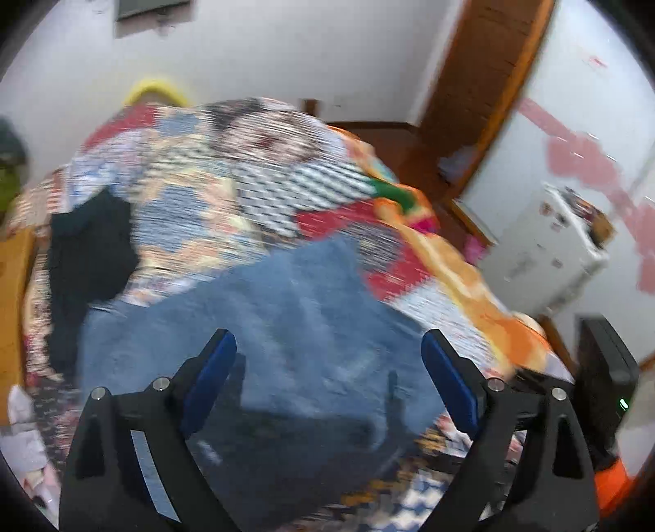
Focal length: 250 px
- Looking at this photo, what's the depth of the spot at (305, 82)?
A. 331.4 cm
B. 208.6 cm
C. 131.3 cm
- C
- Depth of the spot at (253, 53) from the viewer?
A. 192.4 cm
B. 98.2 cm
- B
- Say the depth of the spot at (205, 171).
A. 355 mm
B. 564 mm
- A
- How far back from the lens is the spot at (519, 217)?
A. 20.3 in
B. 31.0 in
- B
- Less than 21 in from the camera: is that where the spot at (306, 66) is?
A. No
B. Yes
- A
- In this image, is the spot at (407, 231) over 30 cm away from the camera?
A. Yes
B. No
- A
